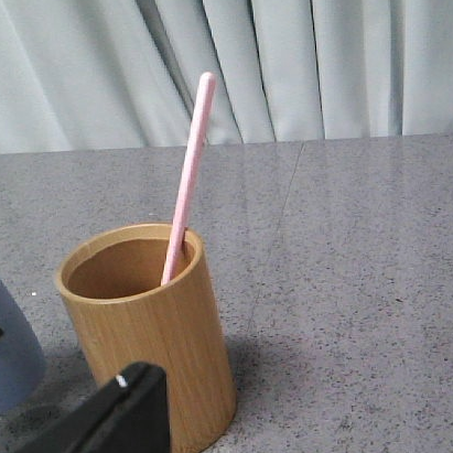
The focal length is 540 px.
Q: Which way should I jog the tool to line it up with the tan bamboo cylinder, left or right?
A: left
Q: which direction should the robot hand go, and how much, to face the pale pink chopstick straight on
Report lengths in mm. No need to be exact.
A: 61 left / 46 up
